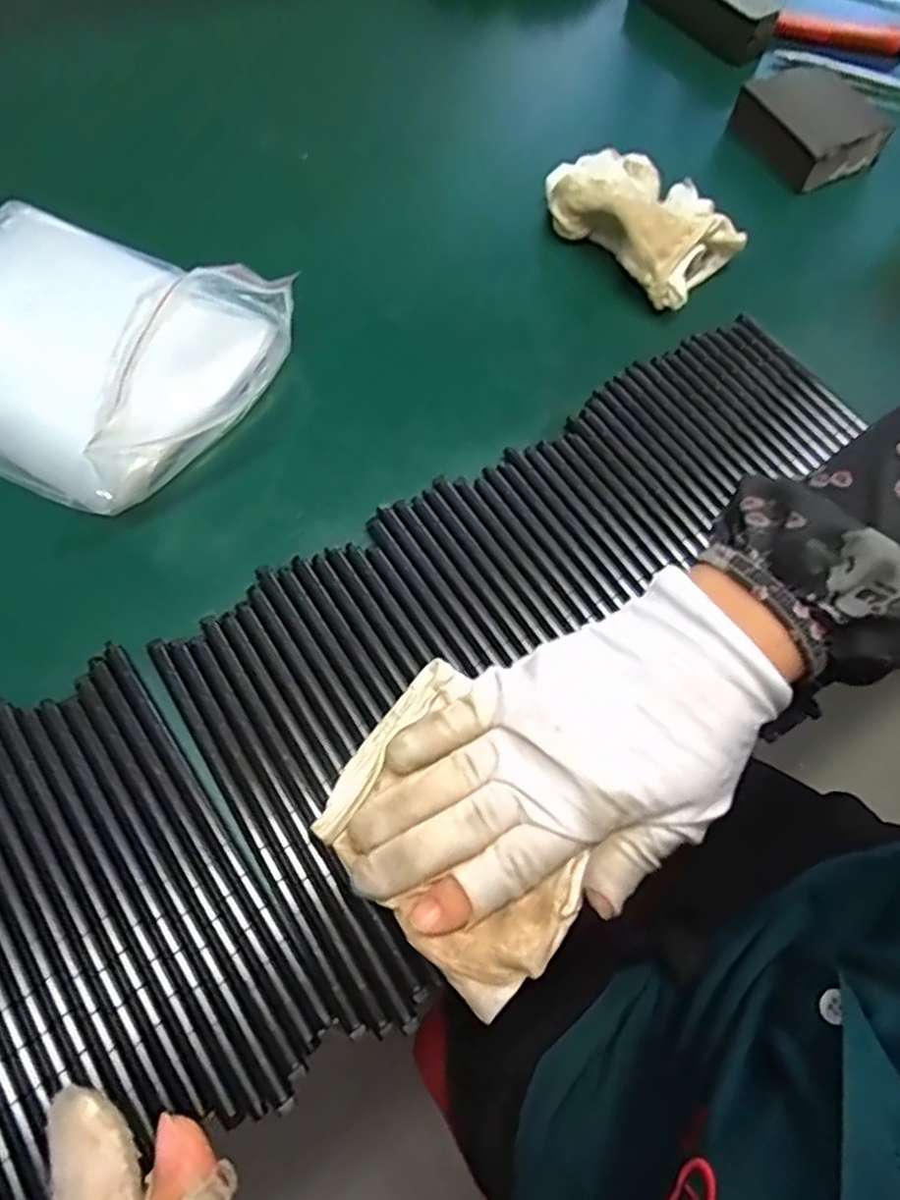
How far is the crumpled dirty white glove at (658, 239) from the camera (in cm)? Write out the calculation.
Edges: (561, 163), (710, 278)
Physical span ≈ 10.9 cm
Span in the image = sqrt((710 - 561)^2 + (278 - 163)^2) = 188 px
Focal length ≈ 680 px
Distance from the camera = focal length * physical span / span in the image = 680 * 10.9 / 188 = 39.4 cm
